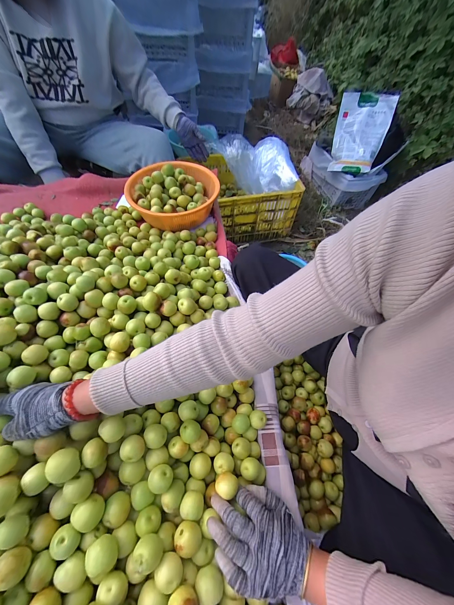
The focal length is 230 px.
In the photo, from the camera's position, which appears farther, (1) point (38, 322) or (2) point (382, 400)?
(1) point (38, 322)

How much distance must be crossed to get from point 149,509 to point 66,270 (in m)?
0.466

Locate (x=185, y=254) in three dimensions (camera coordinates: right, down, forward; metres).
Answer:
(-0.115, -0.132, 0.644)

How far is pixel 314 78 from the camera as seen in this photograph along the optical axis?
1785mm

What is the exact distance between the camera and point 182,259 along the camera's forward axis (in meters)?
0.640

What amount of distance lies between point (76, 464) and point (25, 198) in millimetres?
881

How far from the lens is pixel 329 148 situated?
4.708ft

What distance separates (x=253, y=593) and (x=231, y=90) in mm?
2253

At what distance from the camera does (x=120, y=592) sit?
27.0 cm

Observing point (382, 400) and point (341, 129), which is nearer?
point (382, 400)

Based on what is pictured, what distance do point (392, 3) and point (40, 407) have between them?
8.240 ft

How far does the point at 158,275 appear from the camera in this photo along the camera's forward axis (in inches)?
20.67

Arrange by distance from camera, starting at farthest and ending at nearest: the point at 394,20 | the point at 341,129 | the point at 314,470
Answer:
the point at 394,20, the point at 341,129, the point at 314,470

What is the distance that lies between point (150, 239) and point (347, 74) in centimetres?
215.5

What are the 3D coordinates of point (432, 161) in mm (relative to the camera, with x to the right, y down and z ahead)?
(1178, -809, 1342)

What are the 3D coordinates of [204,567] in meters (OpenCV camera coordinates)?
(-0.028, 0.335, 0.296)

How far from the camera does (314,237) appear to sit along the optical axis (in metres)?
1.257

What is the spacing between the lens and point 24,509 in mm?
293

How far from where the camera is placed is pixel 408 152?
4.398ft

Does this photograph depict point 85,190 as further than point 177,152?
No

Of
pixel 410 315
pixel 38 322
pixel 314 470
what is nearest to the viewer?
pixel 410 315

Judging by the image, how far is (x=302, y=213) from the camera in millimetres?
1329

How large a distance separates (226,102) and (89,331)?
1.994m
